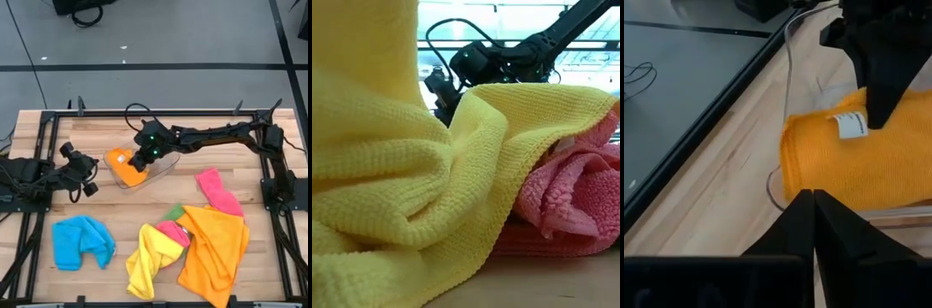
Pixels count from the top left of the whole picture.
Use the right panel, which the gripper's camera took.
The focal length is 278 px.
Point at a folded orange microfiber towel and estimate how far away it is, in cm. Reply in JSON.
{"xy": [892, 158], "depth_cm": 21.8}
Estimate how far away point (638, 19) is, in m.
3.258
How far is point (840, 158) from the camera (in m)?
0.212
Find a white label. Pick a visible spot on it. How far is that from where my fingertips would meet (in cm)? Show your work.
Where the fingertips would meet: at (816, 205), depth ≈ 11.0 cm
White label: at (851, 125), depth ≈ 20.9 cm
Ahead = object depth − fingertip depth = 20.9 − 11.0 = 9.9 cm
Right of the fingertips ≈ 3.5 cm
Down from the fingertips ≈ -4.3 cm
Total distance = √(ahead² + right² + down²) = √(9.9² + 3.5² + (-4.3)²) = 11.3 cm
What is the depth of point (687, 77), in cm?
217.9
